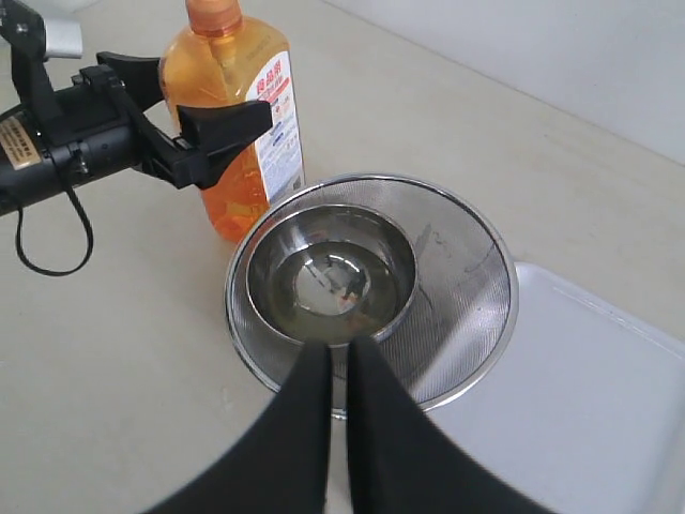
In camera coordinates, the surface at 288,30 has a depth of 75 centimetres.
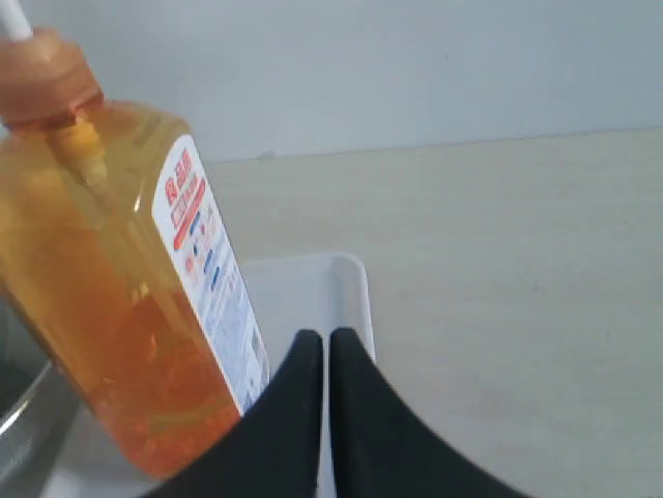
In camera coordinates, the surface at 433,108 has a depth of 56 centimetres.
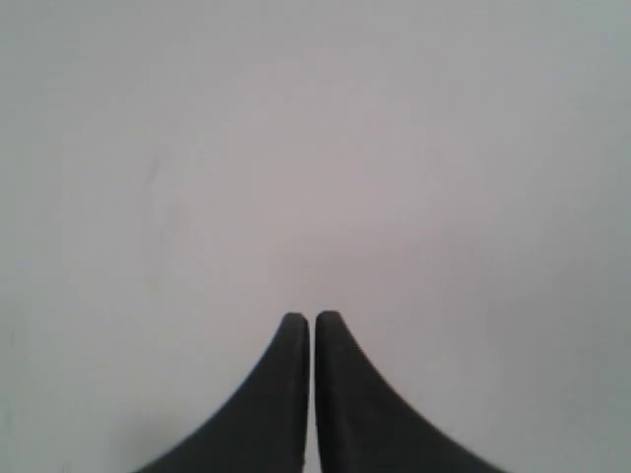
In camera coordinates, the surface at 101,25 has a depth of 34 centimetres.
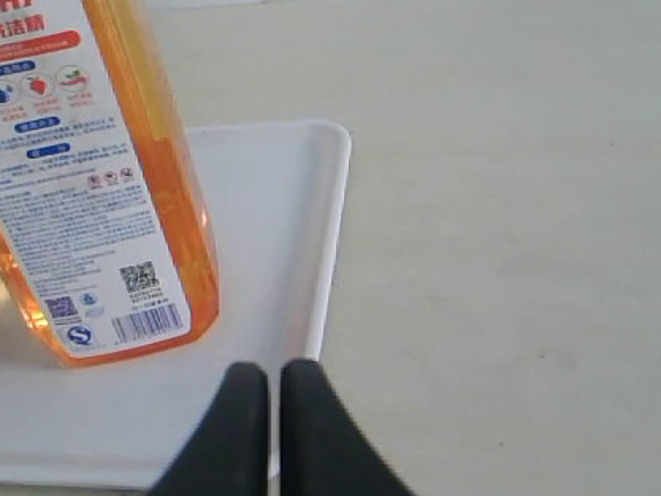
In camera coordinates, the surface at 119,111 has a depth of 27 centimetres.
